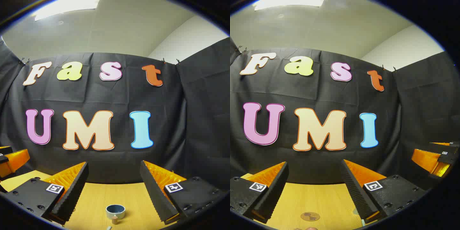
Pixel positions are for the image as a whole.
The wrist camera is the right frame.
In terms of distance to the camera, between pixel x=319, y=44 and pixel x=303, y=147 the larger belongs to pixel x=319, y=44.
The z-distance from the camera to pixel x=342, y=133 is 25.3 inches.
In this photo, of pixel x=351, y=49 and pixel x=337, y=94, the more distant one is pixel x=351, y=49.
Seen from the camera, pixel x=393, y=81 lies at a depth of 37.3 inches.
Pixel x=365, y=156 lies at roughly 25.9 inches from the camera.
